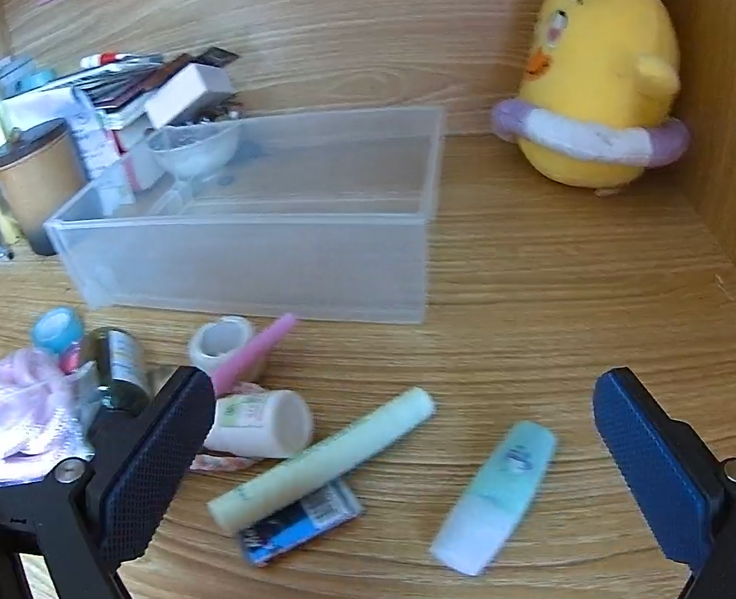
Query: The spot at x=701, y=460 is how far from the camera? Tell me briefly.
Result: 2.5 inches from the camera.
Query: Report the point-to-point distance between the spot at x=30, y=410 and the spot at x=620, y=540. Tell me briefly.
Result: Just about 10.4 inches.
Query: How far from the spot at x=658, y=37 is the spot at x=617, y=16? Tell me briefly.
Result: Close to 1.3 inches.
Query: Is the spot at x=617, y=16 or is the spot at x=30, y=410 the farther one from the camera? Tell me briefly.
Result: Looks like the spot at x=617, y=16.
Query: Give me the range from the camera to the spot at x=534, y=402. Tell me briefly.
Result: The depth is 8.2 inches.
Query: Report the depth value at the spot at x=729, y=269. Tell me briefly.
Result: It's roughly 9.6 inches from the lens.
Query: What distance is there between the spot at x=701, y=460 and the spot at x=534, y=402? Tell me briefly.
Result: 5.8 inches or so.
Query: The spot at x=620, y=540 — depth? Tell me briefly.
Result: Estimated at 5.8 inches.
